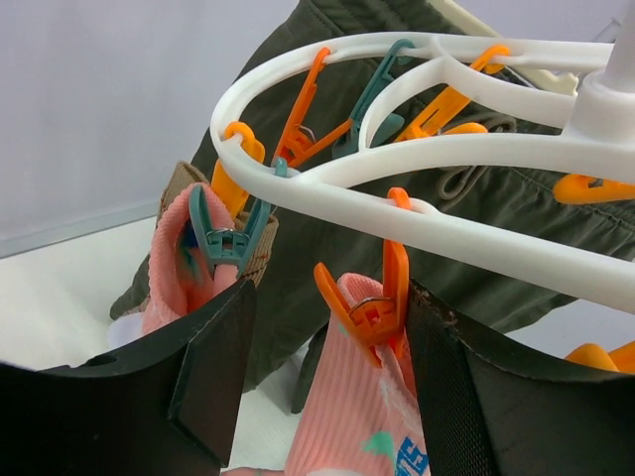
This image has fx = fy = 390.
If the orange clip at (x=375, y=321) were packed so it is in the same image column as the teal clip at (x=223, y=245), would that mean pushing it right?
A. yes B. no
B
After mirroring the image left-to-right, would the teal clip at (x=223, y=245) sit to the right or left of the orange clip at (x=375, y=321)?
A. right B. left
A
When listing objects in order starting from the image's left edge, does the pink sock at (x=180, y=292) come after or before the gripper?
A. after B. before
B
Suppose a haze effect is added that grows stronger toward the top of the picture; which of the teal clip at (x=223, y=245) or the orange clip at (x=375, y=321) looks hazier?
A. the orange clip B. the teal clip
B
